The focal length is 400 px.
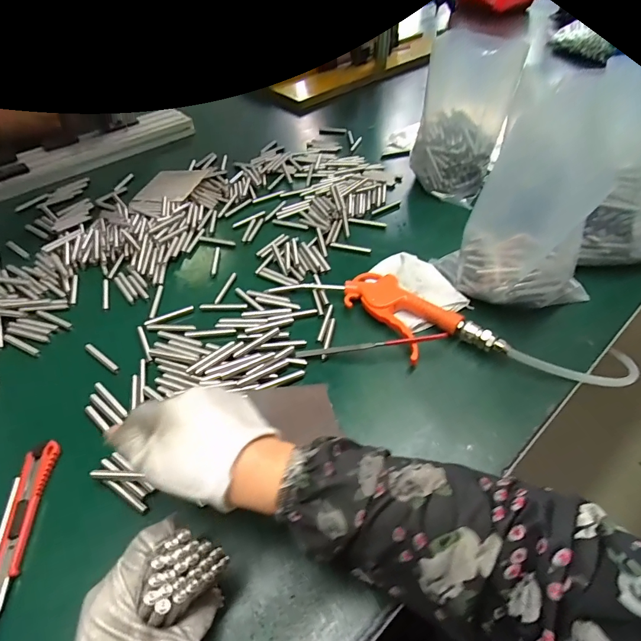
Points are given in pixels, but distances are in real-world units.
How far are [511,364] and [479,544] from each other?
0.785ft

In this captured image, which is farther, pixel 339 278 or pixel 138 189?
pixel 138 189

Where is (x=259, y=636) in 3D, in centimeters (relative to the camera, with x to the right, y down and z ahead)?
(-4.2, 21.7, 27.5)

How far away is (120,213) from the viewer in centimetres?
63.9

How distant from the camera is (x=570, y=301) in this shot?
19.22 inches

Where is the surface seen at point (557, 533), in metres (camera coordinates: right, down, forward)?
(0.125, 0.112, 0.210)

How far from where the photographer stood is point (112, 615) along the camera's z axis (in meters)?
0.23

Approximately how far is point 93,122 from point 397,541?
0.94 meters

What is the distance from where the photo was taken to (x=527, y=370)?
1.348ft

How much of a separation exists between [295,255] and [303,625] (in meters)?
0.41

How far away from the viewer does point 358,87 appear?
1094 millimetres

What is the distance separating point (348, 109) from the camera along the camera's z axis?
111.3 centimetres

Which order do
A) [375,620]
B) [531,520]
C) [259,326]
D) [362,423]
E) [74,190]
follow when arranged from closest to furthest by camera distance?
[531,520], [375,620], [362,423], [259,326], [74,190]

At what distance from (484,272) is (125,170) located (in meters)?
0.69

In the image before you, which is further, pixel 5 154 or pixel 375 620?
pixel 5 154

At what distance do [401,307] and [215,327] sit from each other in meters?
0.22

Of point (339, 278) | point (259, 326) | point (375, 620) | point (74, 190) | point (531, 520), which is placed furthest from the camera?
point (74, 190)

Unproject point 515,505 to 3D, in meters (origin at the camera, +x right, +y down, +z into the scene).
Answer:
(0.108, 0.103, 0.222)

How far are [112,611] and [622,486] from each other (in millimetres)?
1589

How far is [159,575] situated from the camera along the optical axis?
240 mm

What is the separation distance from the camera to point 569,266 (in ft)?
1.48

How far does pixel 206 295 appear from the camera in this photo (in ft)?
1.68

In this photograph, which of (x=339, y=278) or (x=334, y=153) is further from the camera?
(x=334, y=153)
